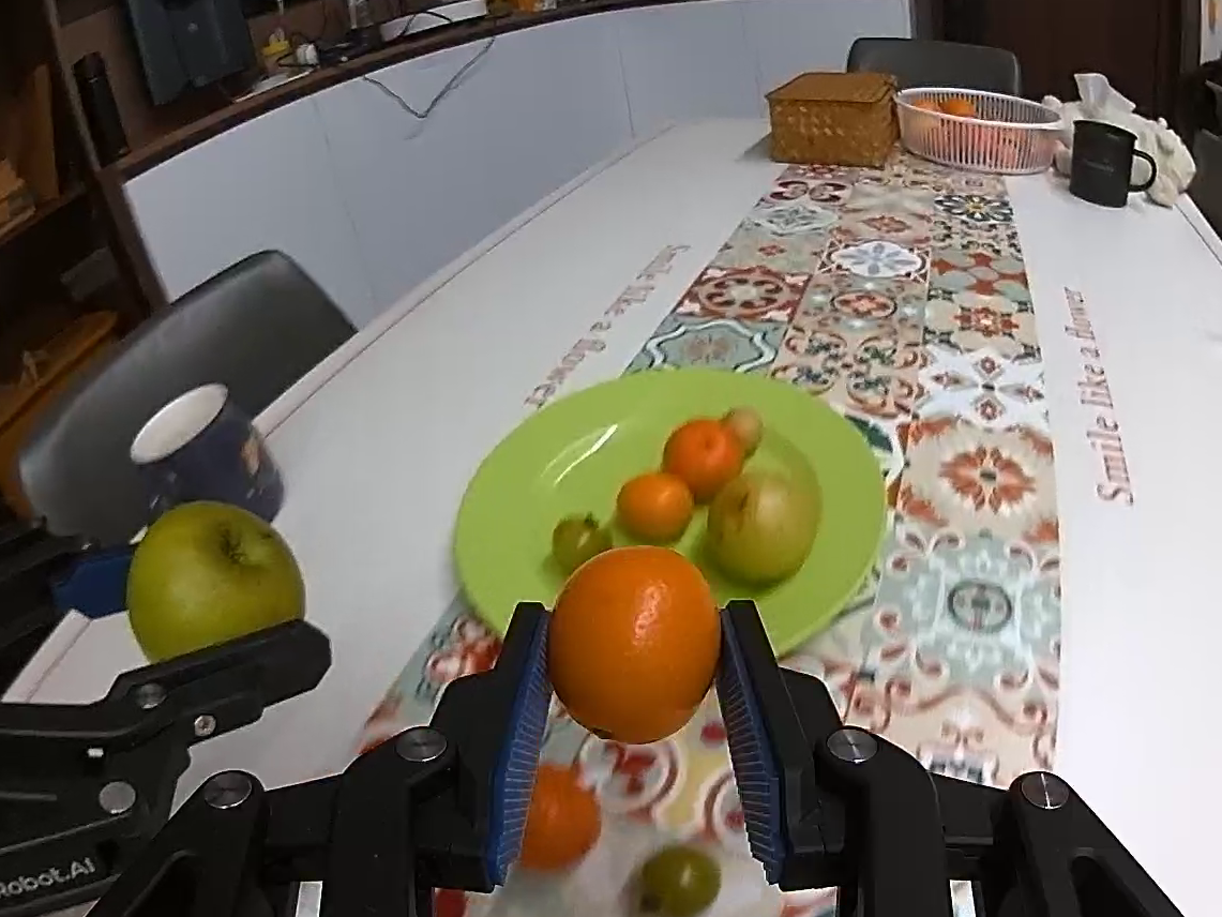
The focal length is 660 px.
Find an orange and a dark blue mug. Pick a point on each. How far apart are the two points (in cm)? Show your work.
Orange: at (633, 635), depth ≈ 9.8 cm
Dark blue mug: at (198, 447), depth ≈ 33.1 cm
Offset across the image ≈ 25.9 cm
Depth offset = 33.1 − 9.8 = 23.3 cm
Total distance = √(offset across the image² + depth offset²) = √(25.9² + 23.3²) = 34.8 cm
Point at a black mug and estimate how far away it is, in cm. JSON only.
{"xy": [1103, 152], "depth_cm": 59.0}
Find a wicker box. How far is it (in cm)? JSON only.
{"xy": [829, 118], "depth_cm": 75.2}
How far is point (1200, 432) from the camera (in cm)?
31.9
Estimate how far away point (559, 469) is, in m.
0.374
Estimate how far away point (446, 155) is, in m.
1.268
